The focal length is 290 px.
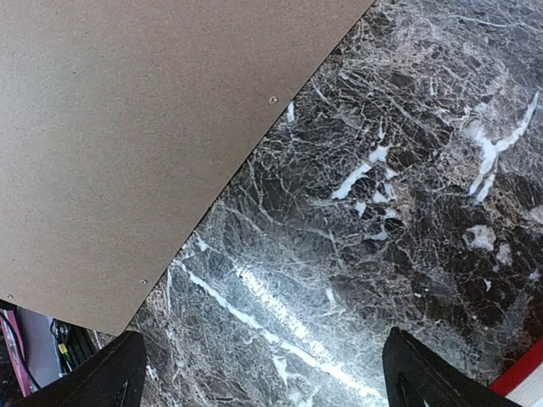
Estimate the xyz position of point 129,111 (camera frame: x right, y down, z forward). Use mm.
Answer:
(-74, -51, 144)

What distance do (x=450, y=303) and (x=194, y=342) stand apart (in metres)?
0.17

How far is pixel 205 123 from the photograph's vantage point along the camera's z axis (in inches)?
6.41

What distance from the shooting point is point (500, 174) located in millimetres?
106

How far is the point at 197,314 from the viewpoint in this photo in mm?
193

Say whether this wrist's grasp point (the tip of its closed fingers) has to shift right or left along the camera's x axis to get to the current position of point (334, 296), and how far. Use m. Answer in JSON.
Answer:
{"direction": "right", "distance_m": 0.037}

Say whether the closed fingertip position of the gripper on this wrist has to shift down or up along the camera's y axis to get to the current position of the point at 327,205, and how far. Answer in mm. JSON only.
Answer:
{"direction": "up", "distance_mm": 51}

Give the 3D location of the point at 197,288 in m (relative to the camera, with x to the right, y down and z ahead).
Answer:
(-0.047, 0.059, 0.195)

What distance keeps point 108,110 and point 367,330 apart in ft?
0.59

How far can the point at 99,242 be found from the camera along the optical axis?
0.18 m

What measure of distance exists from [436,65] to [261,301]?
16.8cm

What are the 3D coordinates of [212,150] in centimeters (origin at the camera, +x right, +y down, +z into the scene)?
(-3.1, -3.3, 17.4)

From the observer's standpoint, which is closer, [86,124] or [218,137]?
[86,124]

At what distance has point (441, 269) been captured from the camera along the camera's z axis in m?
0.12

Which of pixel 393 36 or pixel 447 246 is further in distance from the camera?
pixel 393 36

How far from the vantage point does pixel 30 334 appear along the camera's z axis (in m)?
0.44

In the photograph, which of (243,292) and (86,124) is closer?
(86,124)

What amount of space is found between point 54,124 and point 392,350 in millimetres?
194

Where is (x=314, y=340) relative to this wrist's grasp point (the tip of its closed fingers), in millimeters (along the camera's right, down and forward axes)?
(27, 23, 53)

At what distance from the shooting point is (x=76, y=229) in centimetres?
16.3

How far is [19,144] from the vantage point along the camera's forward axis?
0.406 ft

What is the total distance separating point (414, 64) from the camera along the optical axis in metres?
0.13

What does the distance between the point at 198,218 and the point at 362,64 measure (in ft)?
0.48

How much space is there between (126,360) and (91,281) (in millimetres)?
139

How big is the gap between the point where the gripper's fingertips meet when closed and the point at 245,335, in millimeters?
83
